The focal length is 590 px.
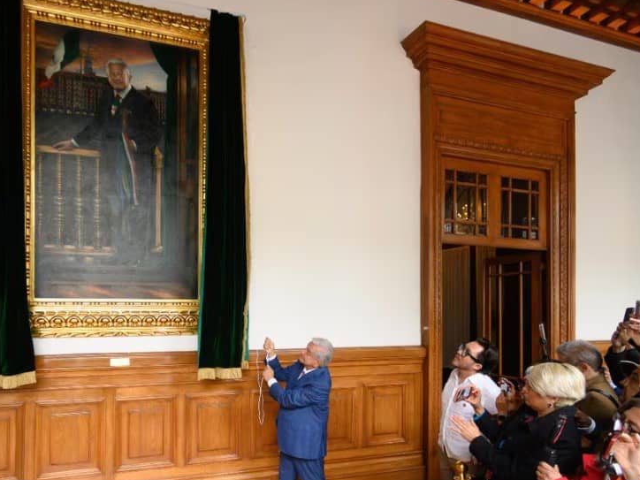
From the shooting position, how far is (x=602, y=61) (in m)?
7.01

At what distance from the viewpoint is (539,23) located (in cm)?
654

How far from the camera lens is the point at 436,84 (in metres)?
5.63

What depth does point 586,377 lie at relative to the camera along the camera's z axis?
3.46m

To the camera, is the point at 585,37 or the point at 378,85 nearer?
the point at 378,85

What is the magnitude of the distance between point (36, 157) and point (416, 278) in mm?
3400

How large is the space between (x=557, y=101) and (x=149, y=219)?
14.5ft

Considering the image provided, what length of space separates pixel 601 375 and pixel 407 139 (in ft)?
9.15

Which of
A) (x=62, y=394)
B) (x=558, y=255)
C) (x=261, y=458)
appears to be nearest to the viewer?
(x=62, y=394)

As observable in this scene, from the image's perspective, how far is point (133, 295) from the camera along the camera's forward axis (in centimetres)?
423

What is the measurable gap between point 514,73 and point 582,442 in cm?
396

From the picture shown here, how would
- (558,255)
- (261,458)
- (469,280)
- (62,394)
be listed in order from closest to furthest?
1. (62,394)
2. (261,458)
3. (558,255)
4. (469,280)

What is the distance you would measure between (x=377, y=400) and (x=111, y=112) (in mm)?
3249

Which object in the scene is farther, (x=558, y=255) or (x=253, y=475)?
(x=558, y=255)

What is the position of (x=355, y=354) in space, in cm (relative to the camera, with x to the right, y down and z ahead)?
(30, 98, 511)

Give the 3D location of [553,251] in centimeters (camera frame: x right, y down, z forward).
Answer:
(237, 12, 635)

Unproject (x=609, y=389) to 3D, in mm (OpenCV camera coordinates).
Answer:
(1578, 824, 3438)

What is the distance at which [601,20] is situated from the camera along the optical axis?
687cm

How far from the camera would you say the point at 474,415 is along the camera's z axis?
12.4 feet

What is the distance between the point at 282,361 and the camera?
4.73 metres

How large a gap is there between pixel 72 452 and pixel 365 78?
3.87m

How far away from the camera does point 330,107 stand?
203 inches

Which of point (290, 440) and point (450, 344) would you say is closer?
point (290, 440)
